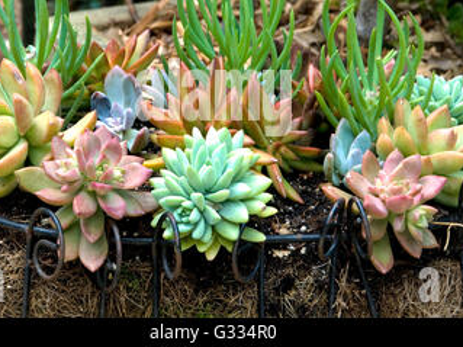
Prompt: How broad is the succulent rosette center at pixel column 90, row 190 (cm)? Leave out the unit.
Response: 12.1

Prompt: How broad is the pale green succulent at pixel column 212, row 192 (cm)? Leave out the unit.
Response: 10.0

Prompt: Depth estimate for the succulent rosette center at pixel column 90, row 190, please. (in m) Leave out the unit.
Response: 1.190

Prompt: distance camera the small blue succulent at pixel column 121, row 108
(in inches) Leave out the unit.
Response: 53.0

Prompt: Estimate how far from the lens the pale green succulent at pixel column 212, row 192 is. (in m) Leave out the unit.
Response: 1.185

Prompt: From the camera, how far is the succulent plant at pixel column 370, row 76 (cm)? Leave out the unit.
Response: 132.3

